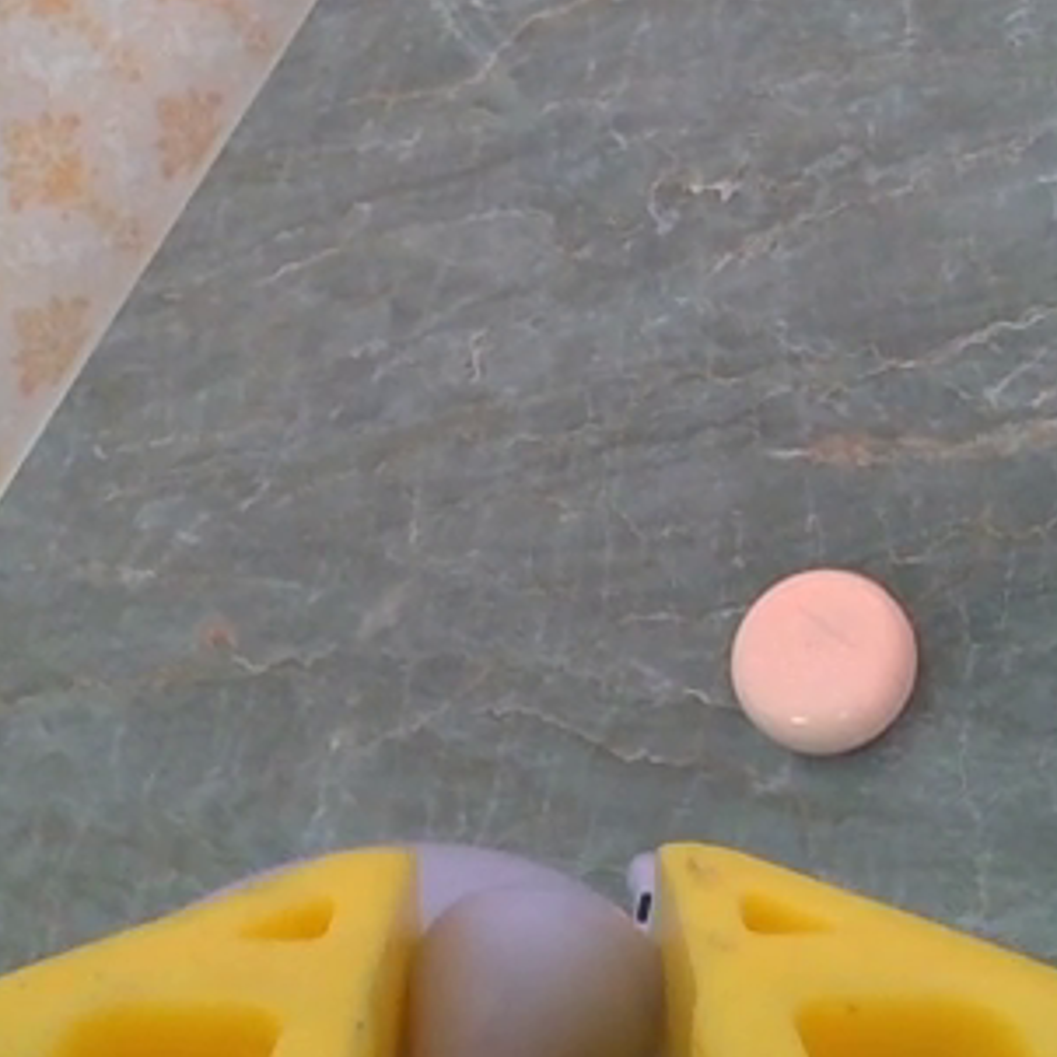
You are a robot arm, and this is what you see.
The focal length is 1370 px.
<question>Which half of the frame is the worse place to drop a tool that must not touch the pink round disc, right or left?</question>
<answer>right</answer>
<question>If this photo were printed on thin paper and viewed from the back against a light, which side would the pink round disc be on, right or left?</question>
<answer>left</answer>
